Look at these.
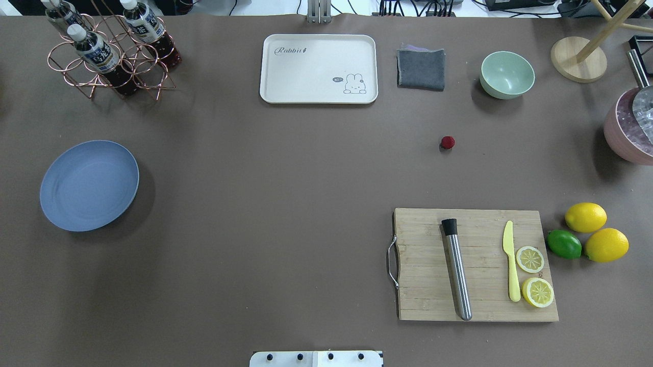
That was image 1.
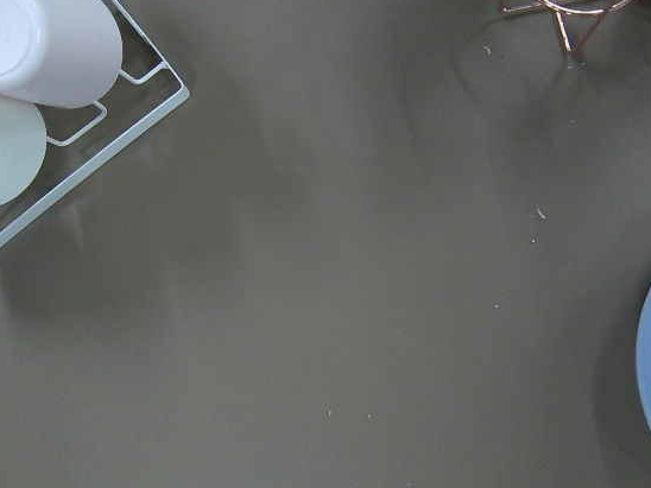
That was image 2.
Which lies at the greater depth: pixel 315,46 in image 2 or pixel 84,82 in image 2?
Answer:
Of pixel 315,46 in image 2 and pixel 84,82 in image 2, the one sitting further away is pixel 315,46 in image 2.
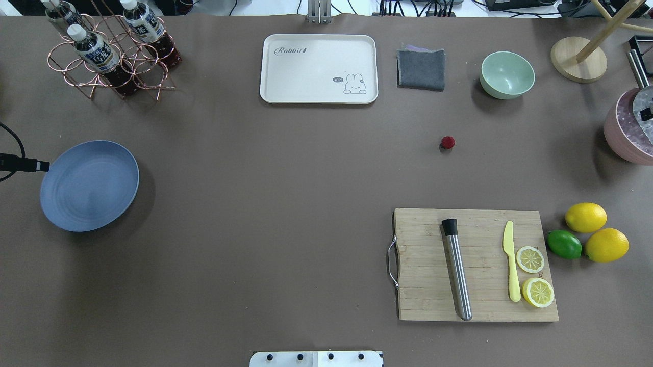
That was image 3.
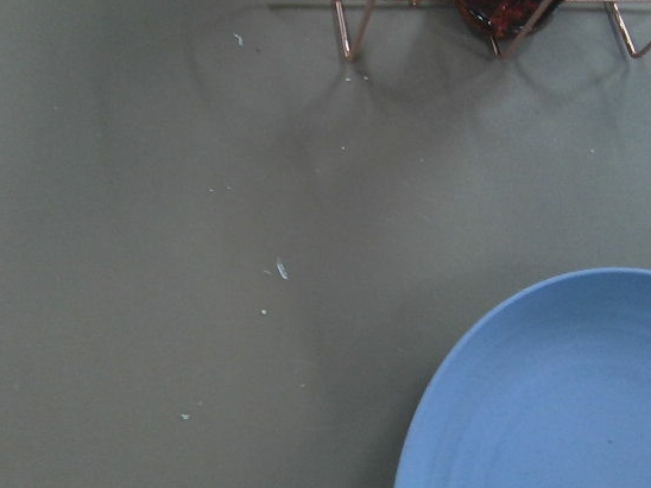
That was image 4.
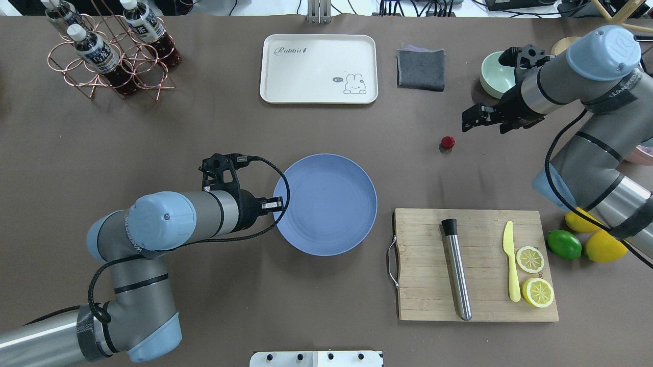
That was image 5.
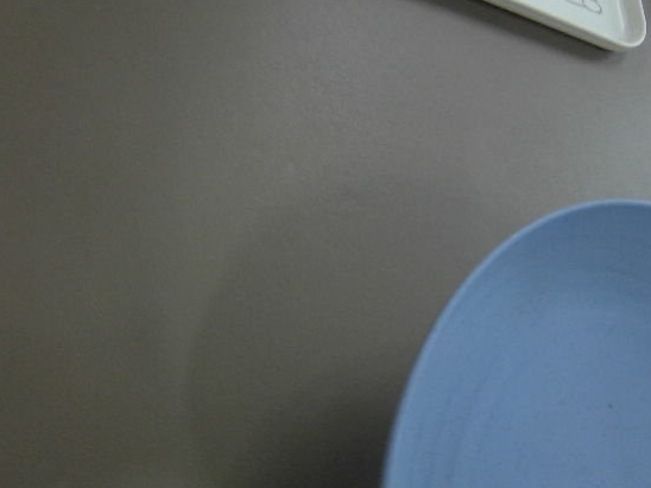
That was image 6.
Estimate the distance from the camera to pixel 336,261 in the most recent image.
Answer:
The range from the camera to pixel 336,261 in the most recent image is 246mm.
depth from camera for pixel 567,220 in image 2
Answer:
The camera depth at pixel 567,220 in image 2 is 385mm.
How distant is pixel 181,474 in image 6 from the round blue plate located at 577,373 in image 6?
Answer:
The distance separating the round blue plate located at 577,373 in image 6 and pixel 181,474 in image 6 is roughly 153mm.
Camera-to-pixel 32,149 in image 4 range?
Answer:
As far as I can tell, pixel 32,149 in image 4 is 255mm from the camera.
